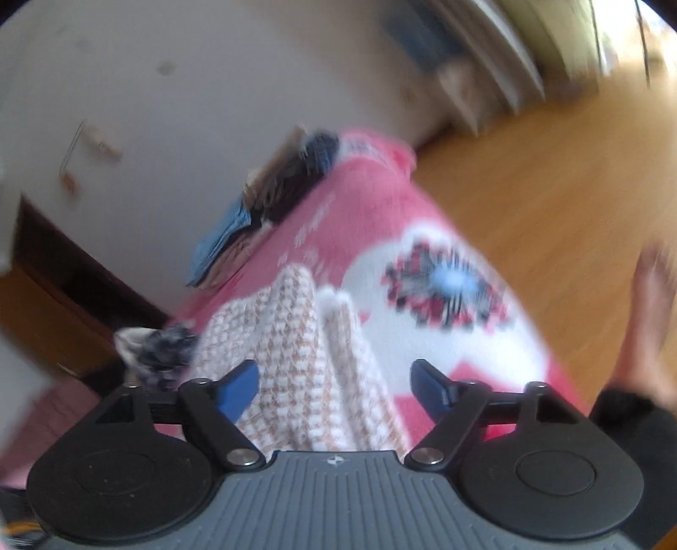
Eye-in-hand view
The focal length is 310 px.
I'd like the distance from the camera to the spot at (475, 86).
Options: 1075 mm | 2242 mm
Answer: 1075 mm
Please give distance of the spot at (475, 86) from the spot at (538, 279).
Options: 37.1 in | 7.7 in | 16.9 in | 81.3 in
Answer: 37.1 in
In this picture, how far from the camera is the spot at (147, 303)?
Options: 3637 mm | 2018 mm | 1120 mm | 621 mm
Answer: 2018 mm
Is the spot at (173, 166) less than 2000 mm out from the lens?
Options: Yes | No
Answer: Yes
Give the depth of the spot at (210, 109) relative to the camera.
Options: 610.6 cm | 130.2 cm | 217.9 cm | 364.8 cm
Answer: 130.2 cm
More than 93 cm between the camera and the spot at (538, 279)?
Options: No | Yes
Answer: No
